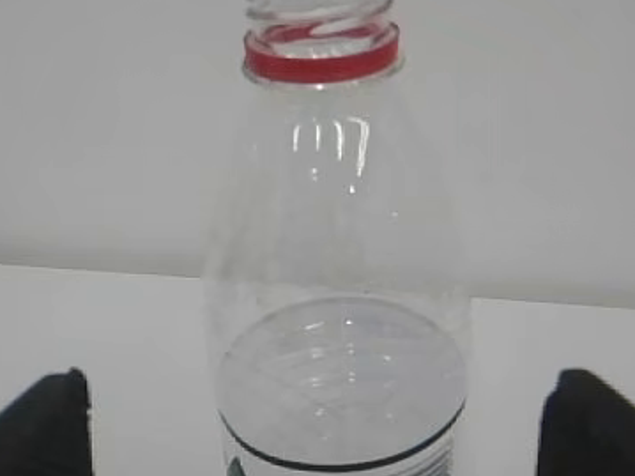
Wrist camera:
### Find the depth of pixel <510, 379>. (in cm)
39.8 cm

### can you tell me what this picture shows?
an open clear plastic bottle with a red ring on its neck and some clear liquid inside stands in front of a plain pale background, with dark gripper tips at both sides.

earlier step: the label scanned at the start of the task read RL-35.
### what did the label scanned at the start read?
it read RL-35.

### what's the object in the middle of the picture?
a clear plastic bottle

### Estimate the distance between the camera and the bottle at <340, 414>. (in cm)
19.2 cm

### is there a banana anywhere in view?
no, there isn't

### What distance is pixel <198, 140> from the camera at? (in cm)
45.7 cm

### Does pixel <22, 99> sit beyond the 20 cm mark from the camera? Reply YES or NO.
YES

